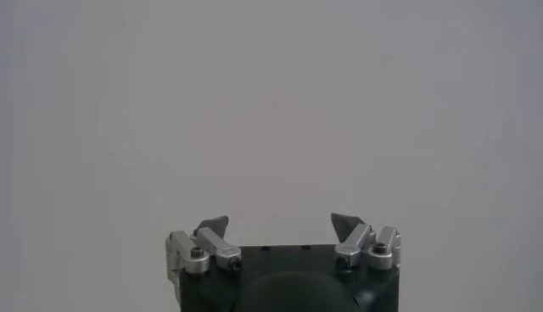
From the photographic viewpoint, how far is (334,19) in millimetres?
431

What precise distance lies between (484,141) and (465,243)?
16.0cm

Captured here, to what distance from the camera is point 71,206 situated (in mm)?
402

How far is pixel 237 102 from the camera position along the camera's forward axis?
0.403 meters

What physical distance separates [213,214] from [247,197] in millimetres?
53

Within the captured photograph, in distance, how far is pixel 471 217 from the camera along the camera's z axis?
42.2 cm

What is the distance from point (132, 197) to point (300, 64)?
0.311 metres

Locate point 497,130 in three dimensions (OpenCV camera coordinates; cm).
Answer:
(34.8, -4.6, 42.9)

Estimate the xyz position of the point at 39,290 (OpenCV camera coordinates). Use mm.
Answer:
(-327, 181, 387)

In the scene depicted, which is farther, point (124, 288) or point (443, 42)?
point (443, 42)

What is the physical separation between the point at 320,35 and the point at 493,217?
1.267 feet

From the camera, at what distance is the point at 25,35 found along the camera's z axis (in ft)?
1.340

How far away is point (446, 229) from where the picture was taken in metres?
0.418

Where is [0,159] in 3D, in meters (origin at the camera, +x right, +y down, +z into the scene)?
(-0.397, -0.002, 0.403)

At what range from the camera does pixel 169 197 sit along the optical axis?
39.7 centimetres

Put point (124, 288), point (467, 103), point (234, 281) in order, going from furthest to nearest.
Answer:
point (467, 103) → point (124, 288) → point (234, 281)

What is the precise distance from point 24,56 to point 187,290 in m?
0.476

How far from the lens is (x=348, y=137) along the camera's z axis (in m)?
0.406

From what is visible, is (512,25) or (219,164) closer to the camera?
(219,164)

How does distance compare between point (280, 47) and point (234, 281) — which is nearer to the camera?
point (234, 281)

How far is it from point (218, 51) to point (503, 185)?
18.95 inches

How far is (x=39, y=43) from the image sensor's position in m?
0.409

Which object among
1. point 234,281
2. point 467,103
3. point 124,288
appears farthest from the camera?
point 467,103
